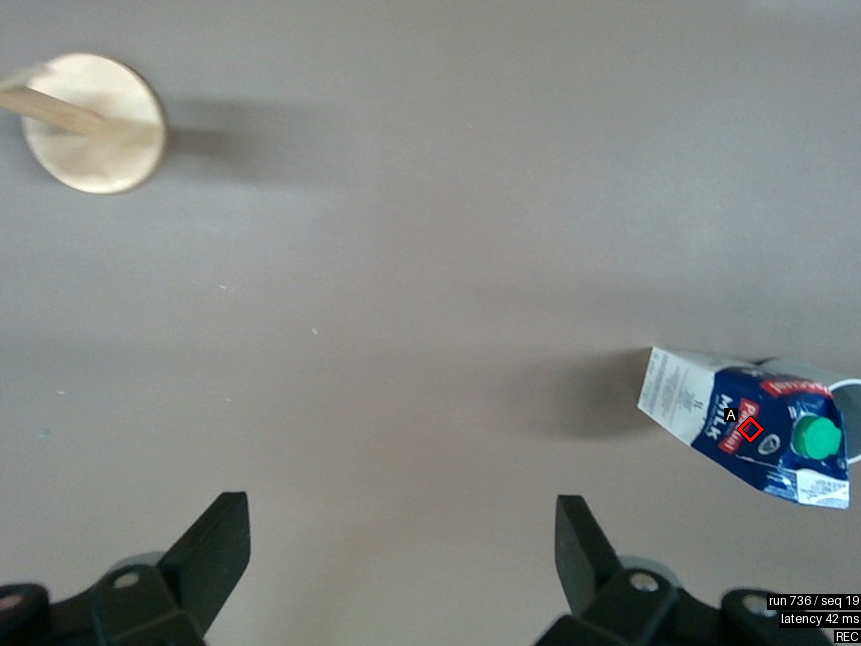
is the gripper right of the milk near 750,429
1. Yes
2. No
2.
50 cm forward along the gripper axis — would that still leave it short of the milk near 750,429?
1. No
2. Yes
1.
